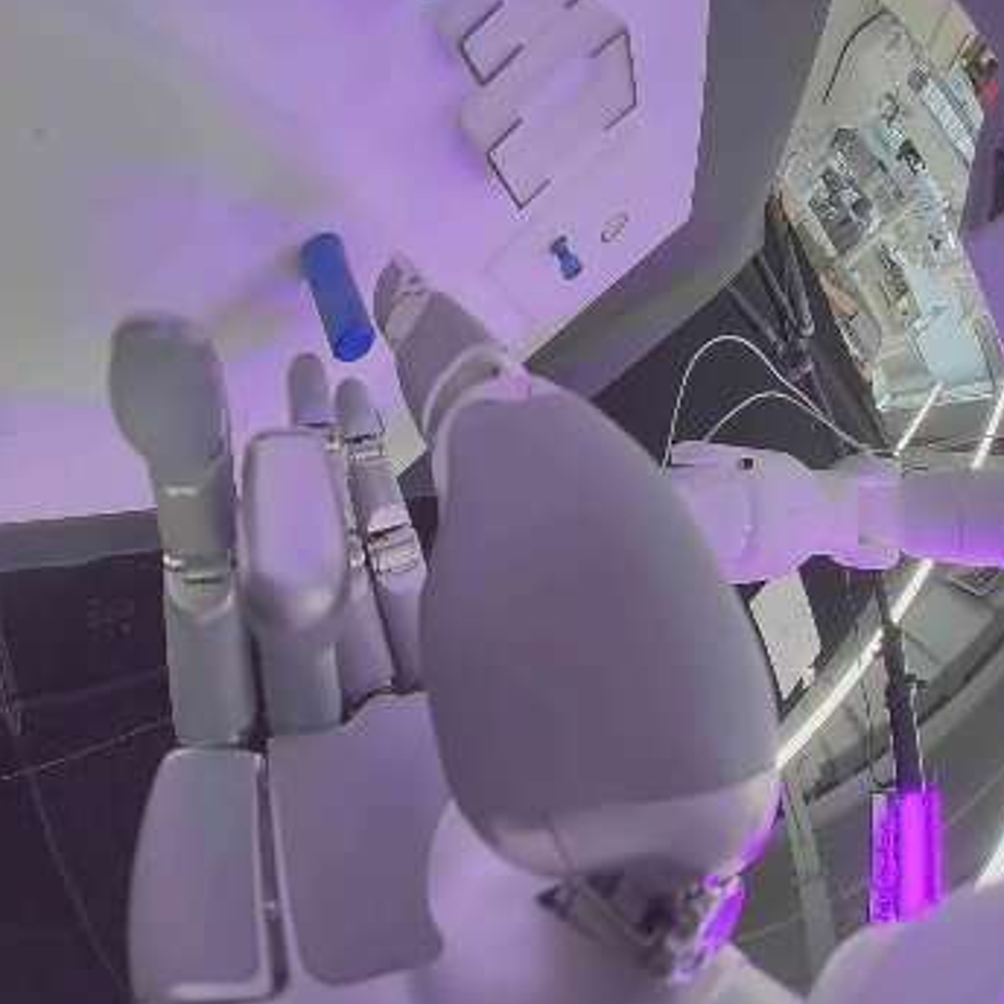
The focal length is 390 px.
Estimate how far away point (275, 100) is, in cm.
9.2
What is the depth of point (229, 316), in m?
0.146
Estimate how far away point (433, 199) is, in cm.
16.0
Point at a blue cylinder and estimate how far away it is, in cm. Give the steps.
Position in the image: (345, 322)
Opposite edges: (317, 238), (358, 357)
Size in pixels = sqrt((358 - 317)^2 + (357 - 238)^2) = 126 px
True size ≈ 4.4 cm
Distance = focal length * true size / size in pixels = 390 * 4.4 / 126 = 13.6 cm
